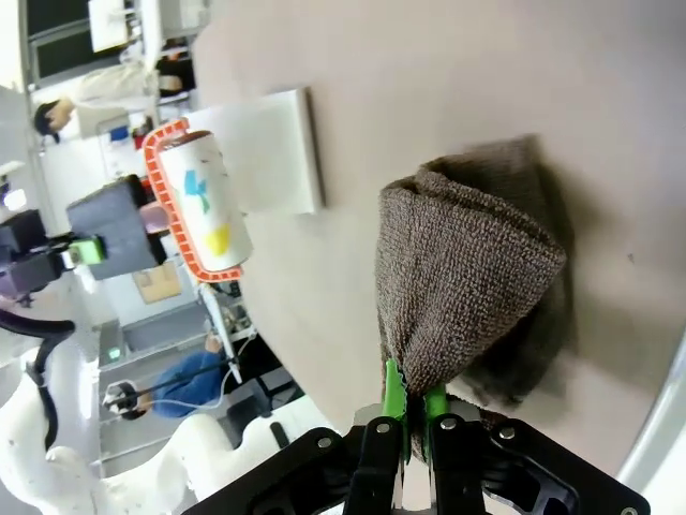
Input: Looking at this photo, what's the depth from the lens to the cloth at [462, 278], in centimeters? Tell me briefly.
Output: The cloth at [462, 278] sits 11.8 centimeters from the camera.
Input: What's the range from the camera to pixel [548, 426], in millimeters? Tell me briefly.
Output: The depth of pixel [548, 426] is 175 millimeters.
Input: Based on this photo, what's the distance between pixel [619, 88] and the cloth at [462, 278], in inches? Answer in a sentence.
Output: Going straight from pixel [619, 88] to the cloth at [462, 278] covers 3.5 inches.
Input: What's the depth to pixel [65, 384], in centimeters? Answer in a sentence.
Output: In this image, the depth of pixel [65, 384] is roughly 335.5 centimeters.
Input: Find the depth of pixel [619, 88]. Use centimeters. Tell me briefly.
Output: Measured from the camera, pixel [619, 88] is 9.9 centimeters away.
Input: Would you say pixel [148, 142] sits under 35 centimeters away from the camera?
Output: Yep
